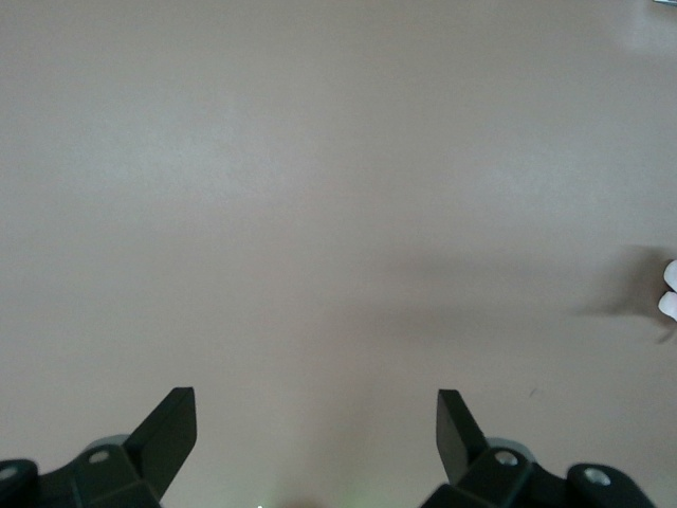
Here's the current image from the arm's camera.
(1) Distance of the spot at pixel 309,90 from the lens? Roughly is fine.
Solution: In camera coordinates, the spot at pixel 309,90 has a depth of 25 inches.
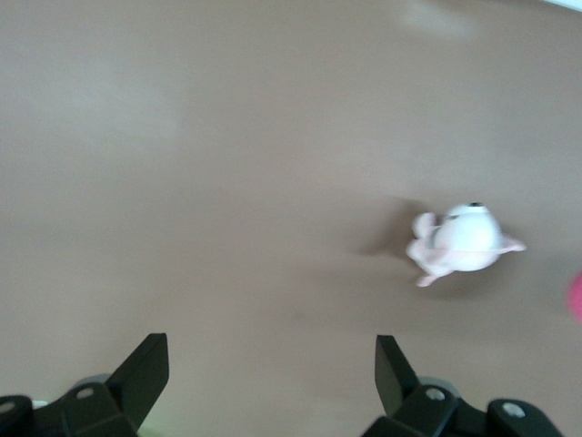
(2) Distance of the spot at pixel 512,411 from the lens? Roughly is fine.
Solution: In camera coordinates, the spot at pixel 512,411 has a depth of 4 inches.
